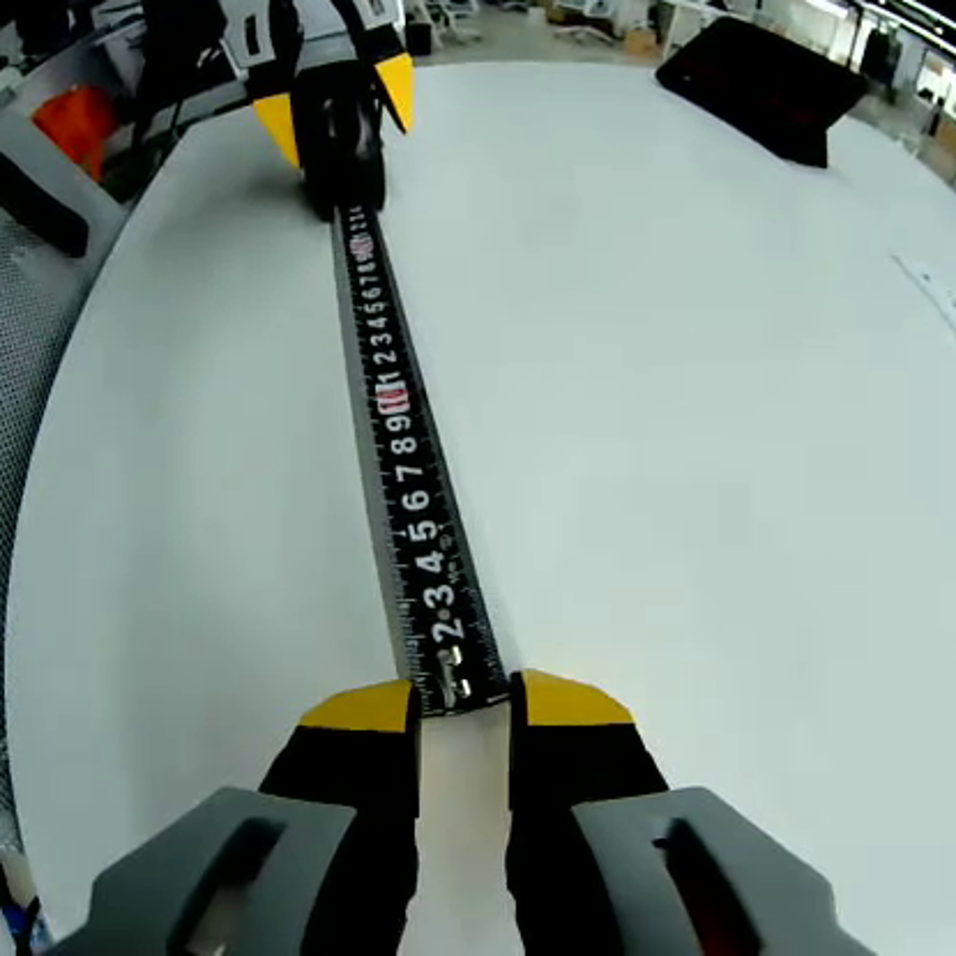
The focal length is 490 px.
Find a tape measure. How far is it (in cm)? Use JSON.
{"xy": [431, 593], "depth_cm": 13.2}
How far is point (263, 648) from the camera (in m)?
0.132
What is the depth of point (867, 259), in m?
0.248
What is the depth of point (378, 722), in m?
0.079
